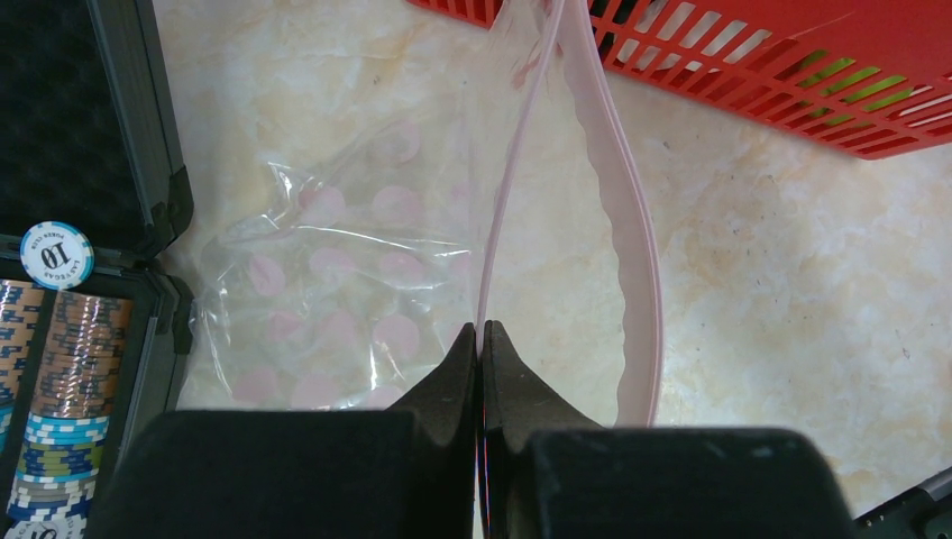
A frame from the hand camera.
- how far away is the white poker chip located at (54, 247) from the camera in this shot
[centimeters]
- 27.8 centimeters
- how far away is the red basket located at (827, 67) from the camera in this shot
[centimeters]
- 27.8 centimeters
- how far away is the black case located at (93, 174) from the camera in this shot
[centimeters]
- 27.8 centimeters
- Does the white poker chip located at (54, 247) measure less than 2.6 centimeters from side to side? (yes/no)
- no
